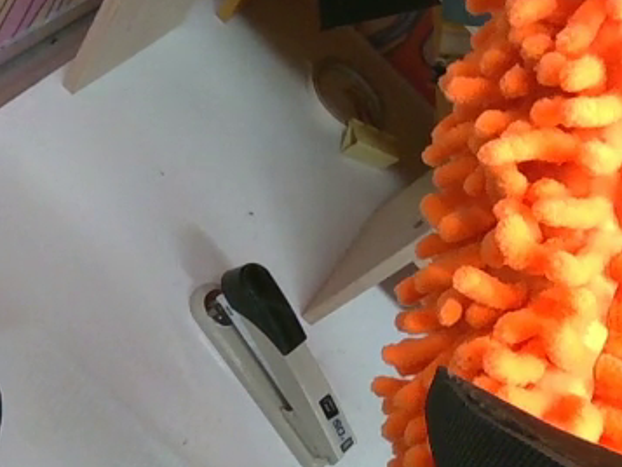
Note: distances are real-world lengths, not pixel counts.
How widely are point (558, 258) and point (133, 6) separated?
393 mm

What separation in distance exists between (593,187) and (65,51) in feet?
1.712

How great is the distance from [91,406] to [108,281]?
89 millimetres

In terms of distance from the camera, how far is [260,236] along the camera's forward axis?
549mm

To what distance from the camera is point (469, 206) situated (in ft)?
0.627

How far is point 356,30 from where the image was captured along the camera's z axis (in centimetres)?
77.8

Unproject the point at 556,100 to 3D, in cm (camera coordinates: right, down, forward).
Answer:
(5.5, -2.9, 16.6)

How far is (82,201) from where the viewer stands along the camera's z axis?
464 mm

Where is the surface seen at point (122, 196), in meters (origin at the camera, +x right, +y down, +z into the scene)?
(-0.136, -0.027, 0.486)

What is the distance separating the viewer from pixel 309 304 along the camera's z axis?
0.544 meters

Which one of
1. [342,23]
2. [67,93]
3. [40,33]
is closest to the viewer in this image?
[67,93]

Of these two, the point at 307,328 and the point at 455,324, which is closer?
the point at 455,324

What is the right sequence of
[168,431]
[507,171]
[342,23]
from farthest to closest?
1. [342,23]
2. [168,431]
3. [507,171]

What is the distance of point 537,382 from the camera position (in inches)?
6.49

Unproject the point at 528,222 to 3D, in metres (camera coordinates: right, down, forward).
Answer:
(0.048, -0.002, 0.161)

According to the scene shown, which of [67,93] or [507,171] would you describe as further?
[67,93]

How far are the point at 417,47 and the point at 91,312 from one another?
0.522m

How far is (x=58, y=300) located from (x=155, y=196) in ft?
0.399

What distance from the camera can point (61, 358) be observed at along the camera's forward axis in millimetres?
399

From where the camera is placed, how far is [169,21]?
583 millimetres

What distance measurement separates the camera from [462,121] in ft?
0.674

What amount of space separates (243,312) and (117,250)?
9.9 centimetres
